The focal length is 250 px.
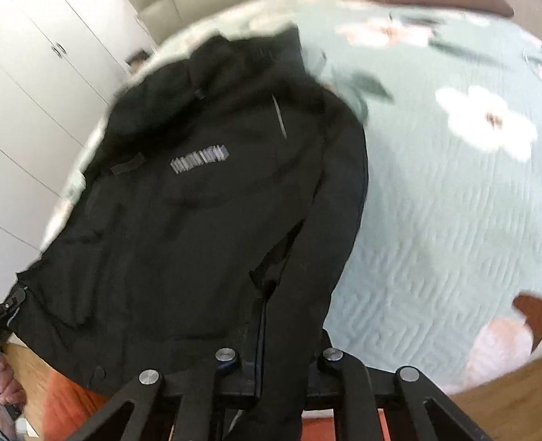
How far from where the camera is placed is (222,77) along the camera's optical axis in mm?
306

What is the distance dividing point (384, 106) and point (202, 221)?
24.1cm

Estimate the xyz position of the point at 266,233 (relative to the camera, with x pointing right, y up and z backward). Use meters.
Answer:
(-0.003, -0.010, -0.194)

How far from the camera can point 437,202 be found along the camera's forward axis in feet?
0.58

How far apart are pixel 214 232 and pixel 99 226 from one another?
0.21 meters

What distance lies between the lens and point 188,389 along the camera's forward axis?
0.189ft

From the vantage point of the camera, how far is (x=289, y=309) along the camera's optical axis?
0.10 meters

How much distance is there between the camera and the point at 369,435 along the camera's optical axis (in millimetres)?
39

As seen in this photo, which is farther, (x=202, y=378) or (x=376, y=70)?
(x=376, y=70)

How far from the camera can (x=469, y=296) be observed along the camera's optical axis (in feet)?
0.44

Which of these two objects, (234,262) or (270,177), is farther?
(270,177)

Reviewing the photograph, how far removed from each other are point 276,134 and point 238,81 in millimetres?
123

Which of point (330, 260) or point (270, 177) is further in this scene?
point (270, 177)

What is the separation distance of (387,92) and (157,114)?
30.2cm

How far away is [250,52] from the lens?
318mm

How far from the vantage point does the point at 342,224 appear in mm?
132

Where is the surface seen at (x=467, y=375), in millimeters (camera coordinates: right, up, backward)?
(141, -107, -109)

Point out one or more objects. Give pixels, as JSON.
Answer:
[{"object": "wooden foot rail", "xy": [530, 411]}]
